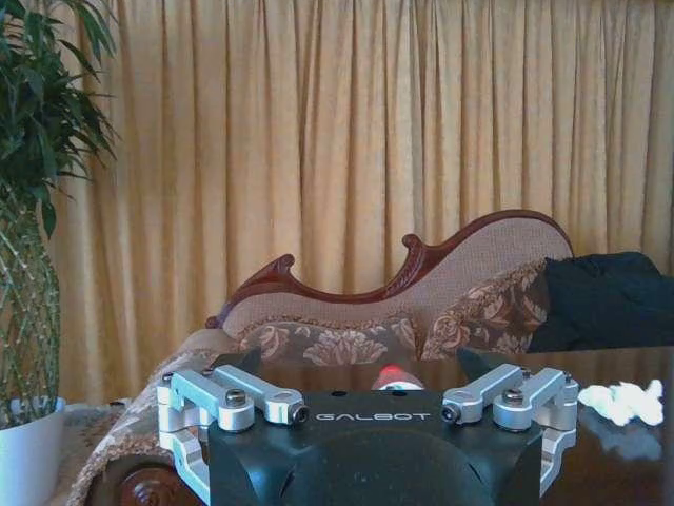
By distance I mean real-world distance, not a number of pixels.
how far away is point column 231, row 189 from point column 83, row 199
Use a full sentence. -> The real-world distance between point column 83, row 199 and point column 231, row 189 is approximately 0.74 m.
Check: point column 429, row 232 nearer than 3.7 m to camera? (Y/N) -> Y.
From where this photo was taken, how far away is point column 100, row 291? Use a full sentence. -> Relative to the camera, point column 100, row 291 sits at a depth of 2.17 m.
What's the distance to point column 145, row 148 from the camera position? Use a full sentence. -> Point column 145, row 148 has a depth from the camera of 2.16 m.
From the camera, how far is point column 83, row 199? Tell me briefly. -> The depth at point column 83, row 199 is 2.12 m.
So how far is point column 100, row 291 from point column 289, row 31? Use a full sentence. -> distance from point column 100, row 291 to point column 289, row 31 is roughly 1.70 m
